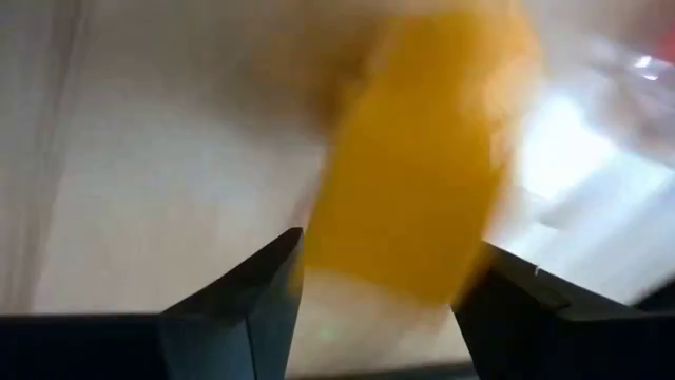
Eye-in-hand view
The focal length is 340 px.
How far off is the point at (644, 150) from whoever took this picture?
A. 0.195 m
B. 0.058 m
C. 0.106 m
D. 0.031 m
A
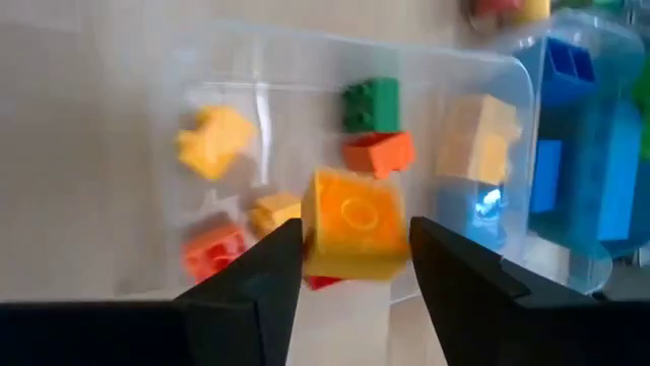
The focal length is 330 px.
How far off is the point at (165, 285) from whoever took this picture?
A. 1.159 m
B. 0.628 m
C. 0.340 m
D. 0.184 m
D
